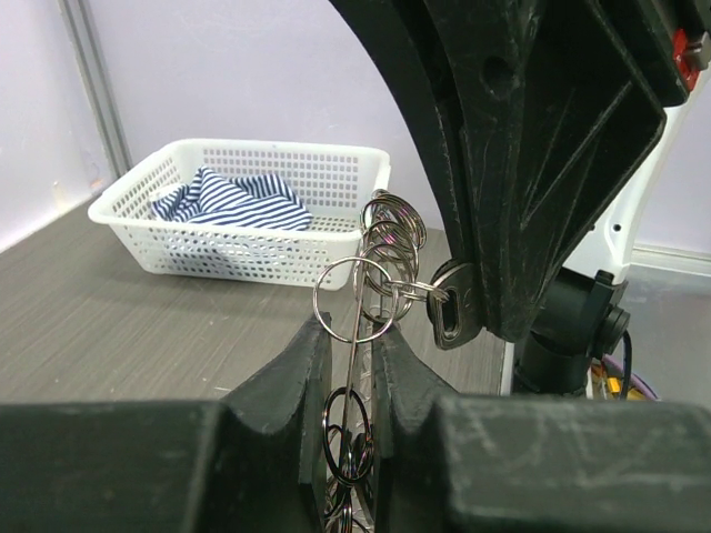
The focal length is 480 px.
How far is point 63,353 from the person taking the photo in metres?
0.522

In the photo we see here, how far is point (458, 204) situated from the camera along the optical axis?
0.452 ft

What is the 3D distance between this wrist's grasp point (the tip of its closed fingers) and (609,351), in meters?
0.324

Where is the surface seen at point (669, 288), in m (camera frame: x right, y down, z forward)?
(0.407, 0.028, 0.617)

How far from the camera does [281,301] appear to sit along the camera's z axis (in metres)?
0.595

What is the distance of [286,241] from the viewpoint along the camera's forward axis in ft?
1.789

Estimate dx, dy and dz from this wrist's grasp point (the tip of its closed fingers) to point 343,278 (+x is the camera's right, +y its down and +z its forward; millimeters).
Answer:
(-12, -4, 453)

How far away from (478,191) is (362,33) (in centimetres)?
5.2

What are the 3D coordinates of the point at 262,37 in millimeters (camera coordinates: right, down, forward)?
(-135, -334, 698)

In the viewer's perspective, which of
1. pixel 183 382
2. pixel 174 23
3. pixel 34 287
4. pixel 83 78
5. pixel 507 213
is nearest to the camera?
pixel 507 213

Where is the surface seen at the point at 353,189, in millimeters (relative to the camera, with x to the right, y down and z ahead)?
(-2, -118, 739)

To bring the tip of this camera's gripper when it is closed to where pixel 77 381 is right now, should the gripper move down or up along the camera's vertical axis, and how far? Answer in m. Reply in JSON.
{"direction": "down", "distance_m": 0.099}

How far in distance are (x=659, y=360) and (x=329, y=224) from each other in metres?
0.467

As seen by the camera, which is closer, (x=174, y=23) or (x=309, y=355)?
(x=309, y=355)

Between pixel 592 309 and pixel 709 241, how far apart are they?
1.406 ft

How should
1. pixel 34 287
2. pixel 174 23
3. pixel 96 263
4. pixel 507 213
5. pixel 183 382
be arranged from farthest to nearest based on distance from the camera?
pixel 174 23 → pixel 96 263 → pixel 34 287 → pixel 183 382 → pixel 507 213

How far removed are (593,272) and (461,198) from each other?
29.0 centimetres

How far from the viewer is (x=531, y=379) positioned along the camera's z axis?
46.0 centimetres

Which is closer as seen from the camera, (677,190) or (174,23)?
(677,190)

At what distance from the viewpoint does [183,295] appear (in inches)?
23.75

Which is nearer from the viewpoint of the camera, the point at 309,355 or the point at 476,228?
the point at 309,355

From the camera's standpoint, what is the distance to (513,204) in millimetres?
128

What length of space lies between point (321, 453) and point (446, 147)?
85 millimetres

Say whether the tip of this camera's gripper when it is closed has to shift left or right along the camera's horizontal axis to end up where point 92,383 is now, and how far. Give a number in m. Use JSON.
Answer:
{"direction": "left", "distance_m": 0.266}

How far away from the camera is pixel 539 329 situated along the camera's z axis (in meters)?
0.416

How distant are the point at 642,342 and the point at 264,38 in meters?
0.638

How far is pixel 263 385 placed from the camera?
90 mm
